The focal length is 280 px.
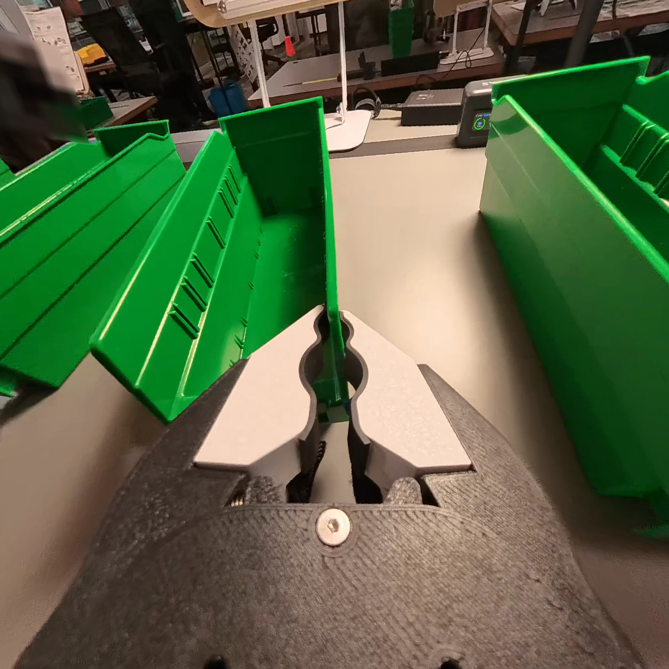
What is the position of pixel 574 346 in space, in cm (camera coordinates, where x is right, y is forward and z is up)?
(12.6, 14.7, -0.6)

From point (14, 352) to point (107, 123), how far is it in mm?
2524

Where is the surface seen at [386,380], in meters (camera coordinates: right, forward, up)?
(0.016, 0.089, -0.015)

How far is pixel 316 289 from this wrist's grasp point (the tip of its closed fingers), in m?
0.102

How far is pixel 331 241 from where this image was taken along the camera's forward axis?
147 millimetres

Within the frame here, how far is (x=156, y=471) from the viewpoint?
6.2cm

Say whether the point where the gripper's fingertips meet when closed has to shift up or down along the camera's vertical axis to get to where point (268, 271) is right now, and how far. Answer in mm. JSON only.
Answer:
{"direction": "up", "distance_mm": 46}

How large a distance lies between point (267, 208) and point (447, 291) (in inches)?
8.98

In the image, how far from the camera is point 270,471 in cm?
6.6

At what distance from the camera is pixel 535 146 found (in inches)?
6.62

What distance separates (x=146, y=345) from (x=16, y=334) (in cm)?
15.0

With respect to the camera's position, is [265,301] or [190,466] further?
[265,301]

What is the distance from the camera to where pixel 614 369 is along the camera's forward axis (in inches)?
4.70

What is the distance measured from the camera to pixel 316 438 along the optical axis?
0.080 metres

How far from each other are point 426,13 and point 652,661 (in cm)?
225.6

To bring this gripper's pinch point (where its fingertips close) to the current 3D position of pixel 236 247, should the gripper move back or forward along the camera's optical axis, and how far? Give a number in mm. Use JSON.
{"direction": "forward", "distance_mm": 91}

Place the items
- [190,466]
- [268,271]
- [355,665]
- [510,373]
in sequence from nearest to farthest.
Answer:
1. [355,665]
2. [190,466]
3. [510,373]
4. [268,271]

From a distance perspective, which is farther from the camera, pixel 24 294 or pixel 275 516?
pixel 24 294

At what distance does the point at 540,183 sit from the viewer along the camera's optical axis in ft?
0.548

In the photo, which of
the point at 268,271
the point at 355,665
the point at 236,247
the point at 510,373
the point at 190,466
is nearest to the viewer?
the point at 355,665

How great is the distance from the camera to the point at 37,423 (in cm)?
22.0

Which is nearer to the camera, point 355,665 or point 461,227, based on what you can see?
point 355,665

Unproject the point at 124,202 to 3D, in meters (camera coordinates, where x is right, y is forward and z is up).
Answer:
(-0.202, 0.270, 0.127)

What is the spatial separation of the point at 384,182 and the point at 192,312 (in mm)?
301

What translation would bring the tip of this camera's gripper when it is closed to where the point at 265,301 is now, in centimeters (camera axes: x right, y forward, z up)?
(-6.0, 9.8, 1.5)

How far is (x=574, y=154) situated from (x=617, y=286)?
0.218m

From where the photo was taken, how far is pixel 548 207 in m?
0.160
